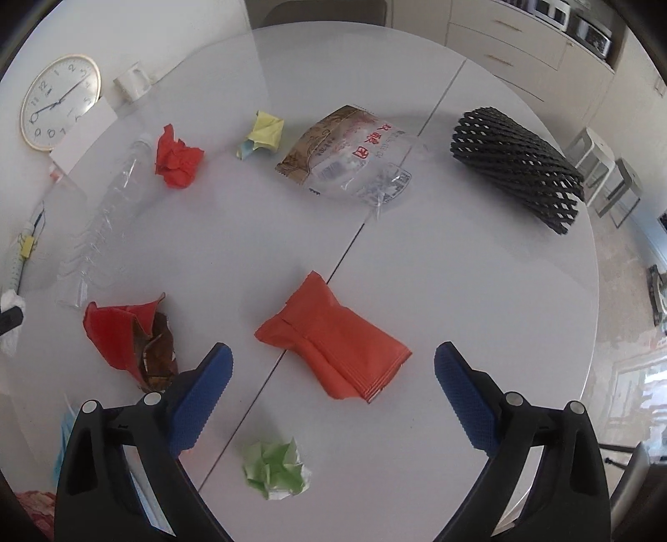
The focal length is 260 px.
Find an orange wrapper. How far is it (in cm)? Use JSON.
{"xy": [334, 346], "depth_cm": 13.6}
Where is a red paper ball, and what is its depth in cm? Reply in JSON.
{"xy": [177, 158], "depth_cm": 18.8}
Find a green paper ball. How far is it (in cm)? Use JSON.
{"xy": [277, 467], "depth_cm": 11.0}
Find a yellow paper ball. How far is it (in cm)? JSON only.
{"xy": [263, 133], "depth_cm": 21.0}
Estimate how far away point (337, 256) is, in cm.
18.1
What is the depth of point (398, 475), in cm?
12.1
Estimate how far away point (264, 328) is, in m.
0.152
